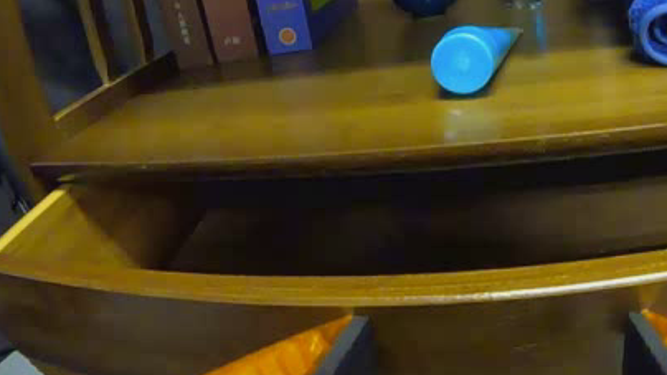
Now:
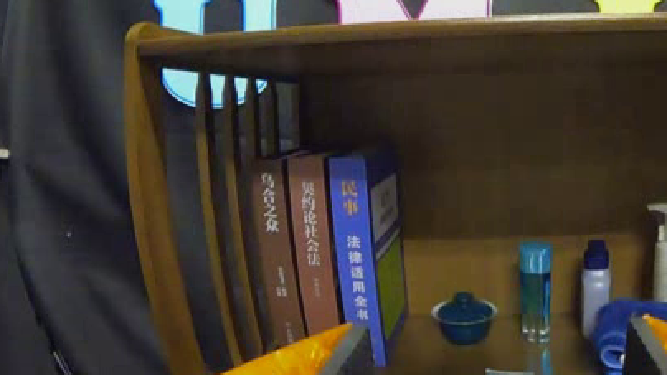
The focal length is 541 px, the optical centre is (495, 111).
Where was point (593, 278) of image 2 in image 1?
out of view
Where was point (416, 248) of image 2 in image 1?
out of view
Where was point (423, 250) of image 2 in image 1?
out of view
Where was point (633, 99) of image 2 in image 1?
out of view
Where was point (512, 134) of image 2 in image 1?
out of view
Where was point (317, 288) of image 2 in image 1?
out of view
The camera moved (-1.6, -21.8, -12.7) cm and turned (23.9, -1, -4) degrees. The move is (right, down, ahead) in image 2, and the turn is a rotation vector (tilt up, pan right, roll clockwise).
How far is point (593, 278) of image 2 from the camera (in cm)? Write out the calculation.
Match in image 1: out of view, so can't triangulate
Depth by eye ≈ 56.9 cm
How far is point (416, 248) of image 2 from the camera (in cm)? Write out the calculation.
Match in image 1: out of view, so can't triangulate
Depth by eye ≈ 67.3 cm
